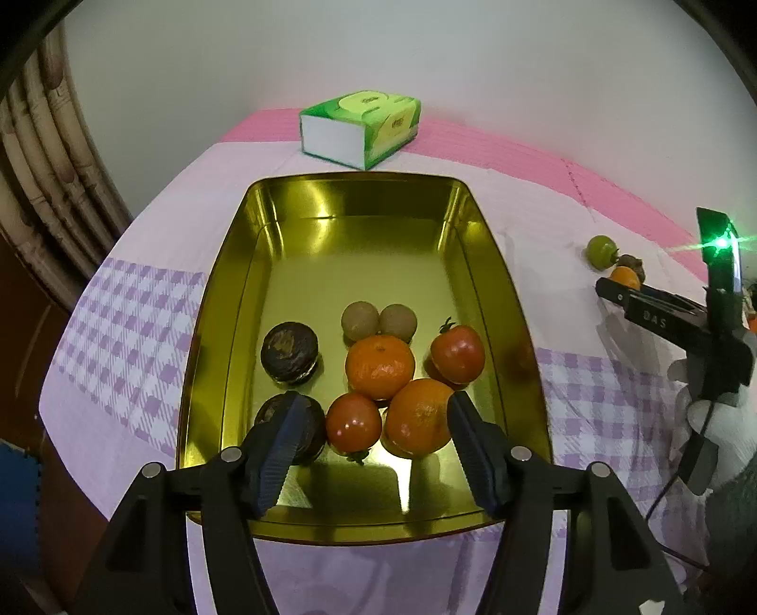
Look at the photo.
Could you tell me the width of the round orange fruit at pixel [379, 366]?
0.037 m
At what distance from the camera does the round red tomato at pixel [458, 355] appear?
0.159 m
